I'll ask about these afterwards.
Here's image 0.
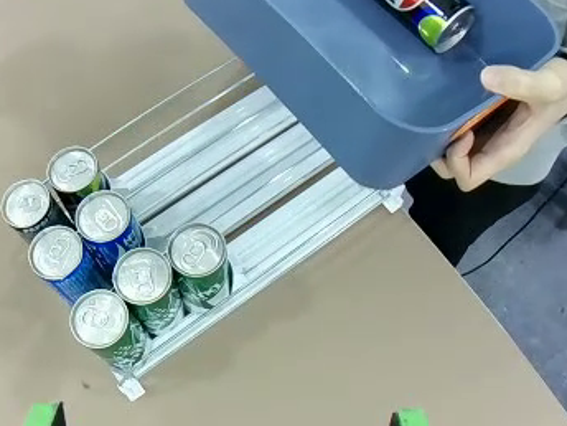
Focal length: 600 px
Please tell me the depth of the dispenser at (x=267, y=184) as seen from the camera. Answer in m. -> Somewhere near 0.692 m.
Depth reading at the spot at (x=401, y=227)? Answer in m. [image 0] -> That's 0.685 m.
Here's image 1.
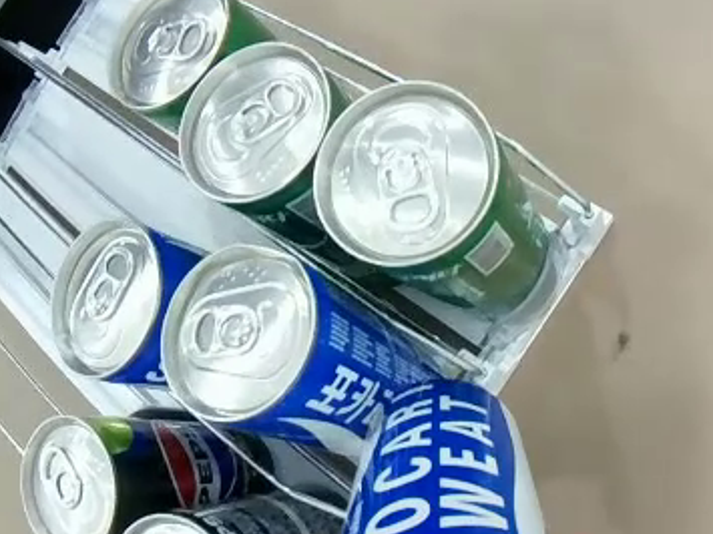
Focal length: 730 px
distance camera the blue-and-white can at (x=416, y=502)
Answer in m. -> It's roughly 0.132 m from the lens.
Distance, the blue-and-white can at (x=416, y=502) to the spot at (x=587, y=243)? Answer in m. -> My estimate is 0.201 m.
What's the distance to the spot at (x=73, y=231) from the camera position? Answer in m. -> It's about 0.423 m away.
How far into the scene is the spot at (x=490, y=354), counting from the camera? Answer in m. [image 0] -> Maybe 0.629 m.
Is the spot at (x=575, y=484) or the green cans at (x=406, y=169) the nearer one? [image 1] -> The green cans at (x=406, y=169), it seems.
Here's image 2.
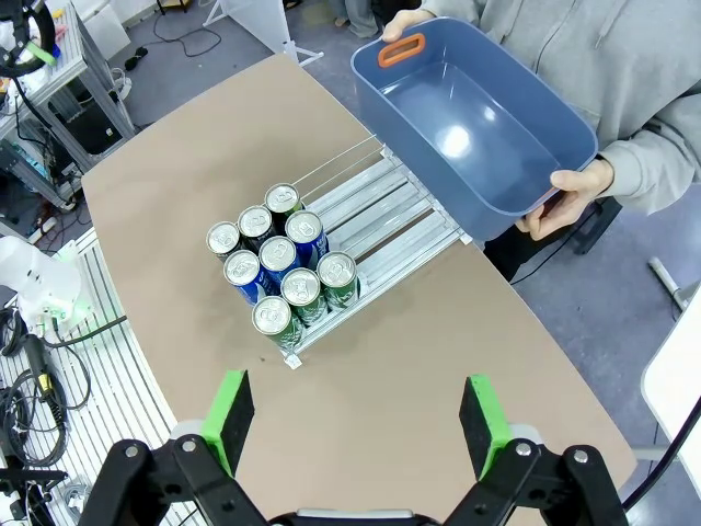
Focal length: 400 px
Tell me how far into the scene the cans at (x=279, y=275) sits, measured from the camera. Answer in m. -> Approximately 0.531 m.
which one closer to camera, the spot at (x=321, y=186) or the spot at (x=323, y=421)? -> The nearer one is the spot at (x=323, y=421).
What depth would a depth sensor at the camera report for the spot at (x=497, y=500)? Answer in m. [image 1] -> Approximately 0.134 m.
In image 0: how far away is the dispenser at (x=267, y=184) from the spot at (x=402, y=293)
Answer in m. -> Estimated: 0.199 m.
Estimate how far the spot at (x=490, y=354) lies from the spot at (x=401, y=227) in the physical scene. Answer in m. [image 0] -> I'd say 0.178 m.
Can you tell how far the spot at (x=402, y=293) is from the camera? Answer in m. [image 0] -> Approximately 0.652 m.
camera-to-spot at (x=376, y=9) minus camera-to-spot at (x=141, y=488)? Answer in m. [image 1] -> by 0.133 m
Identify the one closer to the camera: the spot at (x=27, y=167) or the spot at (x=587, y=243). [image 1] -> I'd say the spot at (x=587, y=243).
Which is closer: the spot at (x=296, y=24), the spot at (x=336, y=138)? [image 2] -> The spot at (x=336, y=138) is closer.
